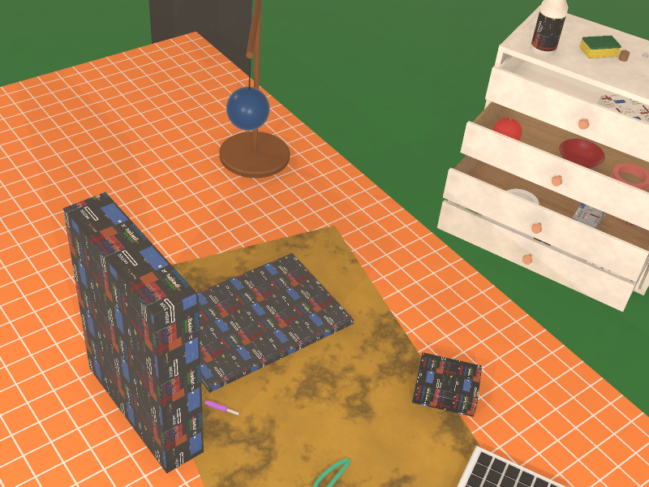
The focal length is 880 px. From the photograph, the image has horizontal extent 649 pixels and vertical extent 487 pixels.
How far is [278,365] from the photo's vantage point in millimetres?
1259

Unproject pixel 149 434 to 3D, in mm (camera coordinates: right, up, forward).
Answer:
(-220, -240, 1110)

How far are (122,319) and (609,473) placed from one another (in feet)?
2.178

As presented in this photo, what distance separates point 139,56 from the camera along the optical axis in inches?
72.41

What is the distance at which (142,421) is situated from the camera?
3.656ft

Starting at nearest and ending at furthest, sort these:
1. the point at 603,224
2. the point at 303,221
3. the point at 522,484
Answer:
the point at 522,484 < the point at 303,221 < the point at 603,224

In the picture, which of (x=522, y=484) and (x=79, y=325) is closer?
(x=522, y=484)

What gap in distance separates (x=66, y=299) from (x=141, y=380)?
334 millimetres

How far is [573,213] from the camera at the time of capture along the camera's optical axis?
2.435 m

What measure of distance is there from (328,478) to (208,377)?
8.73 inches

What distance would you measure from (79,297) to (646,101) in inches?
64.92

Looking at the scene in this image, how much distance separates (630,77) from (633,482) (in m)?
1.432

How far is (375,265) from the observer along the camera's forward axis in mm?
1427

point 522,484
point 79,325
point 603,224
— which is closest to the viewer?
point 522,484

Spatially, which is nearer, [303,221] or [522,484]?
[522,484]

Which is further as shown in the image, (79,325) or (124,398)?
(79,325)

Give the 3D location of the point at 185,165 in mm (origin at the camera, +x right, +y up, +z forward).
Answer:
(-249, 140, 1583)

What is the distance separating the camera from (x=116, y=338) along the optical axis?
1.064 m

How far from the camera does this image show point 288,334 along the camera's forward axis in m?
1.292

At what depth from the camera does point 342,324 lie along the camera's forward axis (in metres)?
1.314

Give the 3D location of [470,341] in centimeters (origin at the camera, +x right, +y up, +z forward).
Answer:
(21.8, -14.6, 132.2)

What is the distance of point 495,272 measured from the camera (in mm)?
2608

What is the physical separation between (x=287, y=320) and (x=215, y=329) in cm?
10.8
